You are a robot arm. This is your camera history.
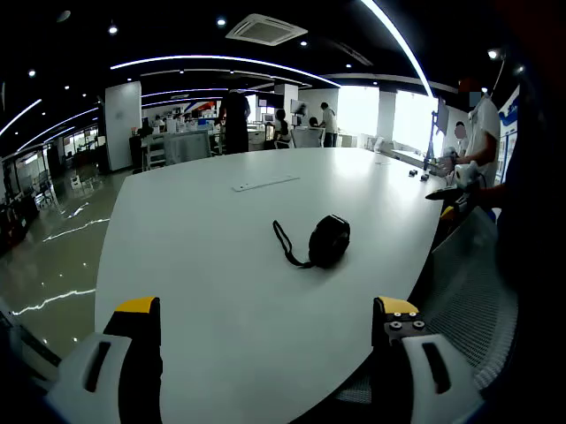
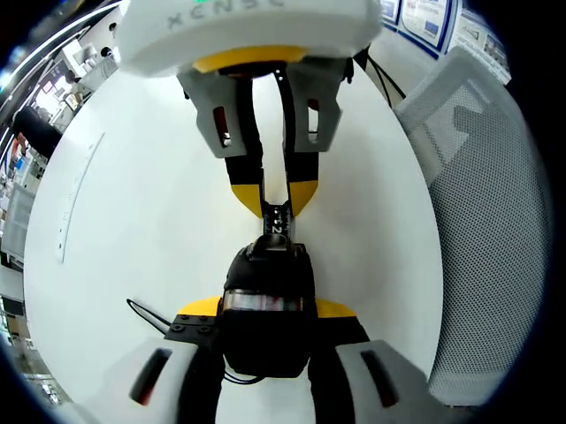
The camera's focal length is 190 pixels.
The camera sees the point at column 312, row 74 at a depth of seven centimetres.
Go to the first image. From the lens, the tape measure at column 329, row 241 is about thirty-one centimetres away.
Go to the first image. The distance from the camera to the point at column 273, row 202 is fifty-six centimetres.
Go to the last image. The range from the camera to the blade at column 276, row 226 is fifteen centimetres.
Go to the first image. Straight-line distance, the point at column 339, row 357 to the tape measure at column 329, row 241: nineteen centimetres.
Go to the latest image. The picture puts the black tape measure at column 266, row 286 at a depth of eight centimetres.
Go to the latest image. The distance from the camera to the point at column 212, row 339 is six centimetres.
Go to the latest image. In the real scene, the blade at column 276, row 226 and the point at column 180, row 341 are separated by eleven centimetres, point to point.
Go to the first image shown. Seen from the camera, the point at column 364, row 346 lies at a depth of nineteen centimetres.
